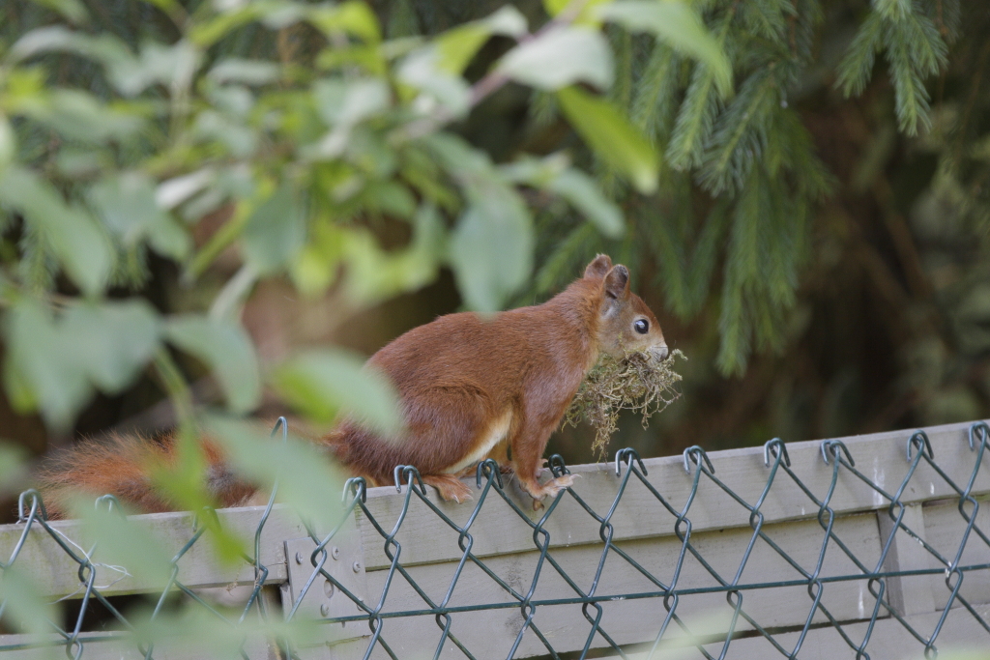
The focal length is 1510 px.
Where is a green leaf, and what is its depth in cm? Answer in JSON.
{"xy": [338, 388], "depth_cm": 62.3}
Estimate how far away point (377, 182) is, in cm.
66.3
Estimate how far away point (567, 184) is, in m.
0.654
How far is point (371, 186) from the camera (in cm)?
66.4
